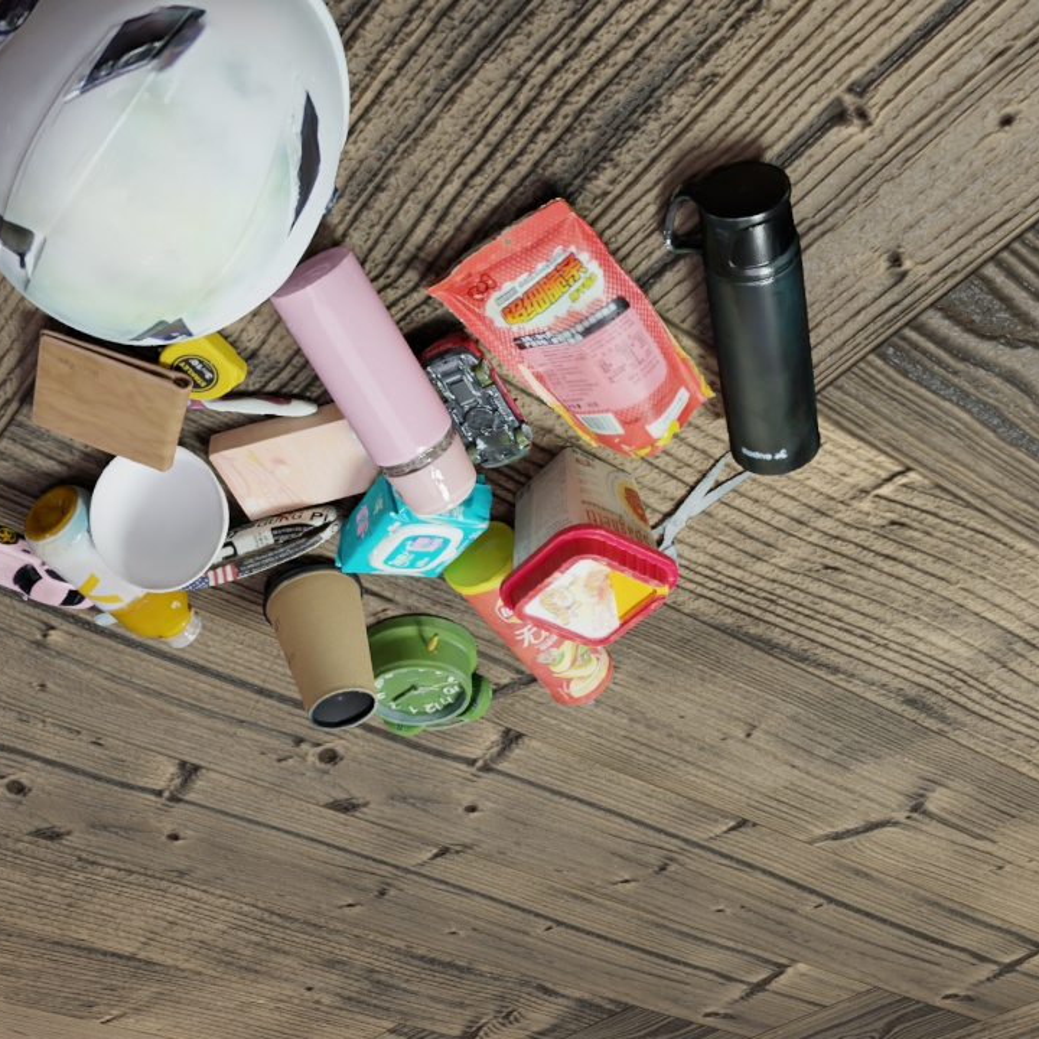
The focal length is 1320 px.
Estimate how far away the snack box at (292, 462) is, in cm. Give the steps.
Edges: (221, 479), (362, 445)
True span parallel to the image plane ≈ 11.5 cm
Apparent span = √((362 - 221)² + (479 - 445)²) = 145 px
Depth = focal length · true span / apparent span = 1320 · 11.5 / 145 = 104.7 cm
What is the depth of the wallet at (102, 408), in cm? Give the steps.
Edges: (35, 376), (182, 425)
True span parallel to the image plane ≈ 11.6 cm
Apparent span = √((182 - 35)² + (425 - 376)²) = 155 px
Depth = focal length · true span / apparent span = 1320 · 11.6 / 155 = 98.8 cm
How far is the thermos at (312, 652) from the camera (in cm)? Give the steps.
Edges: (306, 559), (331, 729)
True span parallel to the image plane ≈ 15.1 cm
Apparent span = √((331 - 306)² + (729 - 559)²) = 172 px
Depth = focal length · true span / apparent span = 1320 · 15.1 / 172 = 115.9 cm
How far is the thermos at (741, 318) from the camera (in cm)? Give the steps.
Edges: (719, 165), (769, 476)
True span parallel to the image plane ≈ 22.4 cm
Apparent span = √((769 - 719)² + (476 - 165)²) = 315 px
Depth = focal length · true span / apparent span = 1320 · 22.4 / 315 = 93.9 cm
